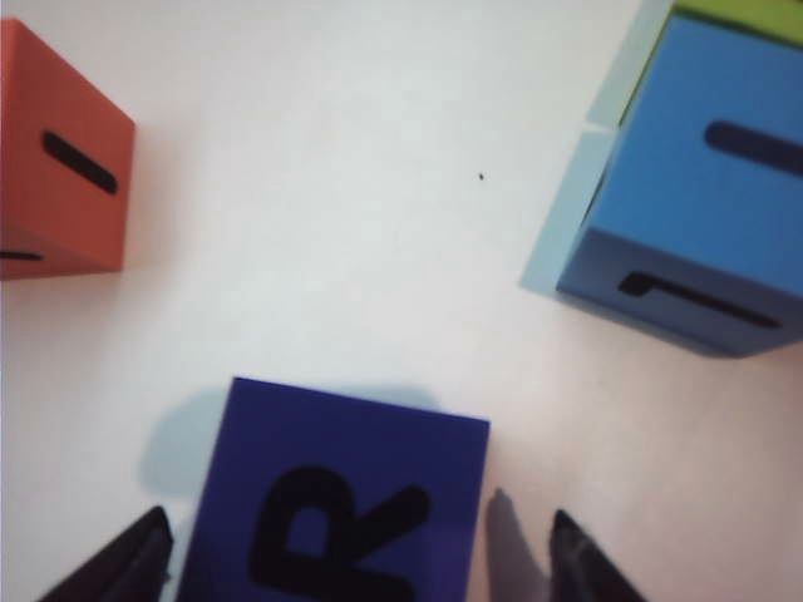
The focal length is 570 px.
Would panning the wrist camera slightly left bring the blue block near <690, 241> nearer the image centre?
No.
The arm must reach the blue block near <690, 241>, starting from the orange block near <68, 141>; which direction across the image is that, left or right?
Right.
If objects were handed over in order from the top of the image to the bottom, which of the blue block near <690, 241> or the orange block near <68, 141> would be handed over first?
The orange block.
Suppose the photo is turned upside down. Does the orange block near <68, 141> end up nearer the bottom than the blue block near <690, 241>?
Yes.
